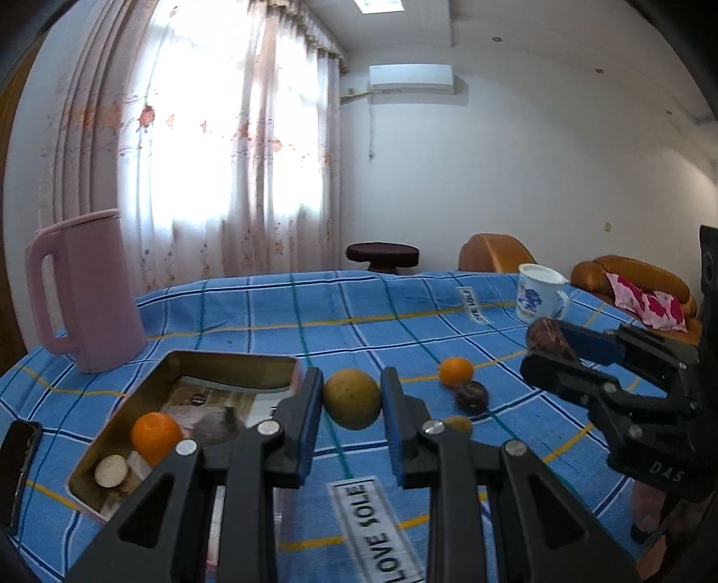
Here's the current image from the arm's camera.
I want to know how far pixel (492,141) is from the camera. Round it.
2.0 m
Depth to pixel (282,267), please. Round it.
1.8 m
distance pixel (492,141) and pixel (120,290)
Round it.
2.8 m
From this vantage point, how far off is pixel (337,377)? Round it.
0.1 m
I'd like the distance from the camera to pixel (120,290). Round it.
0.3 m
